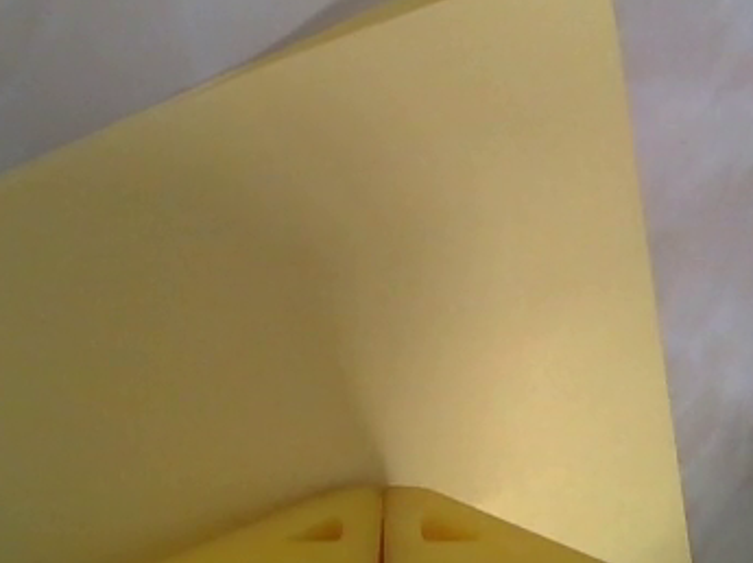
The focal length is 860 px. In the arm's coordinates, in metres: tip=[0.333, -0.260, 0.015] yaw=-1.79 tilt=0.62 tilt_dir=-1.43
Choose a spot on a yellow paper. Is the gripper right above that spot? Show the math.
Yellow paper: pixel (356, 262)
Where the gripper would land: (376, 525)
Error right in the image ~ -0.005 m
Error up in the image ~ 0.032 m
Image right, in the arm's axes = (cos(yaw), sin(yaw)) = (cos(-1.79), sin(-1.79)) = (-0.217, -0.976)
Image up, in the arm's axes = (-sin(yaw), cos(yaw)) = (0.976, -0.217)
Move = error right * image right + error up * image up = -0.005 * (-0.217, -0.976) + 0.032 * (0.976, -0.217) = (0.032, -0.002) m
Goal = tip + move = (0.333, -0.260) + (0.032, -0.002) = (0.365, -0.262) m
Length of the move = sqrt(0.032**2 + (-0.002)**2) = 0.032 m
Lined up (within 0.02 m)? 0.032 >= 0.02, so no
